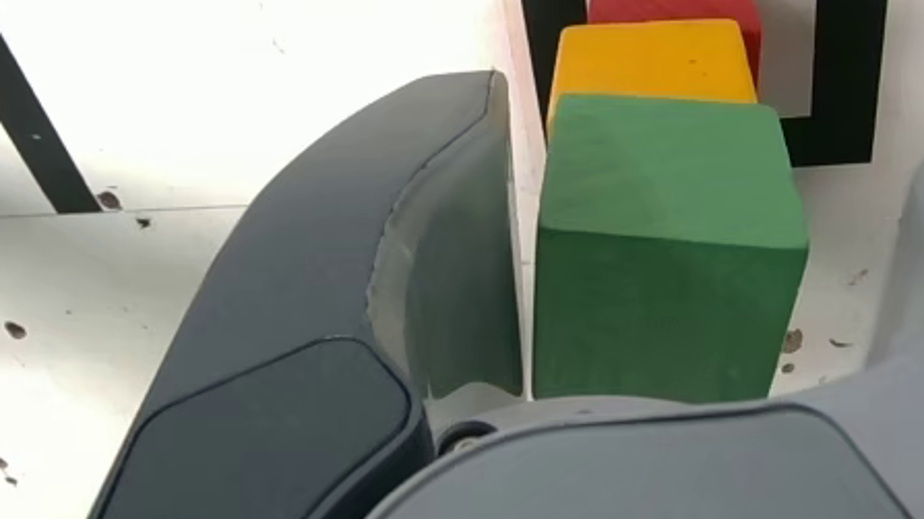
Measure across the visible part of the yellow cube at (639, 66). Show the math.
Actual span: about 4.0 cm
Opposite edges: (555, 77), (746, 54)
Span in the image = sqrt((746 - 555)^2 + (77 - 54)^2) = 192 px
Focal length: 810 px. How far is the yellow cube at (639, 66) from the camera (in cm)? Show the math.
Depth = focal length * actual span / span in the image = 810 * 4.0 / 192 = 16.9 cm
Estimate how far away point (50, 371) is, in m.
0.360
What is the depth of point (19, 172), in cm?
29.3
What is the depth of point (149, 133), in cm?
27.4
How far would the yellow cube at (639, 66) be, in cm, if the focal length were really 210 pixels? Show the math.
Depth = focal length * actual span / span in the image = 210 * 4.0 / 192 = 4.4 cm
